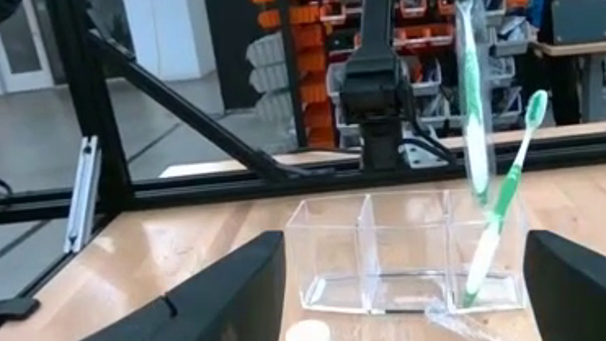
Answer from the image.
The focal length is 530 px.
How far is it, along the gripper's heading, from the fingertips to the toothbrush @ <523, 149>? 12.0 inches
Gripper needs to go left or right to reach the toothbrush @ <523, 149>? right
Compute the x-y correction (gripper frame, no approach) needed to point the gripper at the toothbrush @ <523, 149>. 4.9 inches right / 3.3 inches down
